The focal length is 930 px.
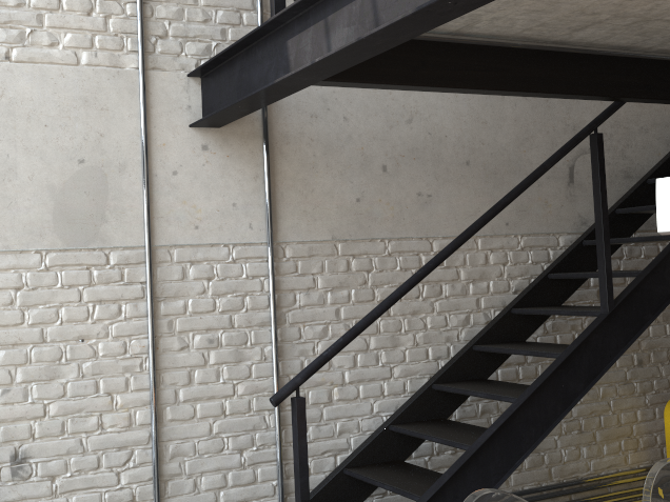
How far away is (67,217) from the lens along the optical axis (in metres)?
3.94

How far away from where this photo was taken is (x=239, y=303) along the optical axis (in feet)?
14.0

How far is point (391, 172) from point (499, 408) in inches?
53.9

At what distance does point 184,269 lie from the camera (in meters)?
4.17

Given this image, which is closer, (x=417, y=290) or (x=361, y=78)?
(x=361, y=78)

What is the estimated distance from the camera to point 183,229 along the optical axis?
416 centimetres

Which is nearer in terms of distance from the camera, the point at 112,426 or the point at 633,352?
the point at 112,426

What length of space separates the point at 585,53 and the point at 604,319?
44.8 inches

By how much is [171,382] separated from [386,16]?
208cm

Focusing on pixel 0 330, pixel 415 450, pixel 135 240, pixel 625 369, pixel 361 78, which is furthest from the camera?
pixel 625 369

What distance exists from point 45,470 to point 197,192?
4.37ft

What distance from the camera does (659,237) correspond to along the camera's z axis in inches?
174

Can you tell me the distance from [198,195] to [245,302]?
0.54m

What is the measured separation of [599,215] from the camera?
4046 mm

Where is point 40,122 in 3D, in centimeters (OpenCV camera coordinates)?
(-123, -54, 390)

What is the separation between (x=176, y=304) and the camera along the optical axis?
13.6ft

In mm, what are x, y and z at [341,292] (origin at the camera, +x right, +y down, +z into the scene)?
(33, 197, 4508)

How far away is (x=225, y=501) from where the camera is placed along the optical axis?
4.20 metres

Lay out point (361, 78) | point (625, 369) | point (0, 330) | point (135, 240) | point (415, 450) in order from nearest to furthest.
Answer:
point (361, 78), point (0, 330), point (135, 240), point (415, 450), point (625, 369)

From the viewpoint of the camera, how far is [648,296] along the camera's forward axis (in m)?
4.16

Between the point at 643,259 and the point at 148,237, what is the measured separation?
2.92m

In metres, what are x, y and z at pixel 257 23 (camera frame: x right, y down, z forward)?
(-0.36, -1.07, 4.34)

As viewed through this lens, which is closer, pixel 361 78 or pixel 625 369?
pixel 361 78
